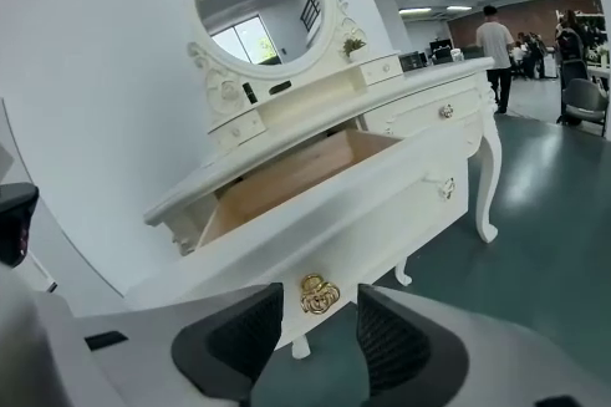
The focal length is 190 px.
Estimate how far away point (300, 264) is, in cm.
14.3
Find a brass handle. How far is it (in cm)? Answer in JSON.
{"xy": [320, 295], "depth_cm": 14.0}
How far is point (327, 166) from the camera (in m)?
0.43
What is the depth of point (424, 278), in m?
0.70
